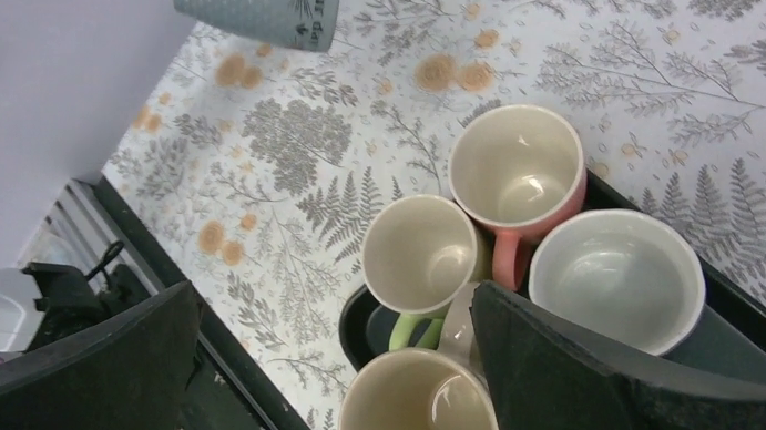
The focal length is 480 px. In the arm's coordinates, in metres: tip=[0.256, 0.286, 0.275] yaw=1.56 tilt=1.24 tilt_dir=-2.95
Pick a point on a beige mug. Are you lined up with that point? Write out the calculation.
Beige mug: at (419, 426)
Going straight down, the gripper lands at: (511, 346)
Gap right in the picture ~ -0.047 m
Gap up in the picture ~ -0.055 m
Picture right, in the arm's axes = (cos(yaw), sin(yaw)) = (cos(1.56), sin(1.56)) = (0.011, 1.000)
Picture up, in the arm's axes = (-sin(yaw), cos(yaw)) = (-1.000, 0.011)
Move = gap right * picture right + gap up * picture up = -0.047 * (0.011, 1.000) + (-0.055) * (-1.000, 0.011) = (0.054, -0.048) m
New position = tip + move = (0.256, 0.286) + (0.054, -0.048) = (0.310, 0.238) m
Distance to move = sqrt(0.054**2 + (-0.048)**2) = 0.072 m
Lined up (within 0.02 m)? 0.072 >= 0.02, so no
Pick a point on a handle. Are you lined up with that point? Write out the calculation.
Handle: at (510, 253)
Going straight down, the gripper lands at: (511, 346)
Gap right in the picture ~ 0.023 m
Gap up in the picture ~ 0.050 m
Picture right, in the arm's axes = (cos(yaw), sin(yaw)) = (cos(1.56), sin(1.56)) = (0.011, 1.000)
Picture up, in the arm's axes = (-sin(yaw), cos(yaw)) = (-1.000, 0.011)
Move = gap right * picture right + gap up * picture up = 0.023 * (0.011, 1.000) + 0.050 * (-1.000, 0.011) = (-0.050, 0.024) m
New position = tip + move = (0.256, 0.286) + (-0.050, 0.024) = (0.206, 0.310) m
Distance to move = sqrt((-0.050)**2 + 0.024**2) = 0.055 m
Lined up (within 0.02 m)? 0.055 >= 0.02, so no
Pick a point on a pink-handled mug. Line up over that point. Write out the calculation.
Pink-handled mug: at (517, 156)
Going straight down, the gripper lands at: (511, 346)
Gap right in the picture ~ 0.029 m
Gap up in the picture ~ 0.134 m
Picture right, in the arm's axes = (cos(yaw), sin(yaw)) = (cos(1.56), sin(1.56)) = (0.011, 1.000)
Picture up, in the arm's axes = (-sin(yaw), cos(yaw)) = (-1.000, 0.011)
Move = gap right * picture right + gap up * picture up = 0.029 * (0.011, 1.000) + 0.134 * (-1.000, 0.011) = (-0.134, 0.030) m
New position = tip + move = (0.256, 0.286) + (-0.134, 0.030) = (0.122, 0.316) m
Distance to move = sqrt((-0.134)**2 + 0.030**2) = 0.137 m
Lined up before the move (within 0.02 m)? 0.137 >= 0.02, so no
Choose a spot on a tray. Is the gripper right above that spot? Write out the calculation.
Tray: at (742, 345)
Going straight down, the gripper lands at: (511, 346)
Gap right in the picture ~ 0.142 m
Gap up in the picture ~ -0.005 m
Picture right, in the arm's axes = (cos(yaw), sin(yaw)) = (cos(1.56), sin(1.56)) = (0.011, 1.000)
Picture up, in the arm's axes = (-sin(yaw), cos(yaw)) = (-1.000, 0.011)
Move = gap right * picture right + gap up * picture up = 0.142 * (0.011, 1.000) + (-0.005) * (-1.000, 0.011) = (0.007, 0.142) m
New position = tip + move = (0.256, 0.286) + (0.007, 0.142) = (0.263, 0.428) m
Distance to move = sqrt(0.007**2 + 0.142**2) = 0.142 m
Lined up (within 0.02 m)? 0.142 >= 0.02, so no
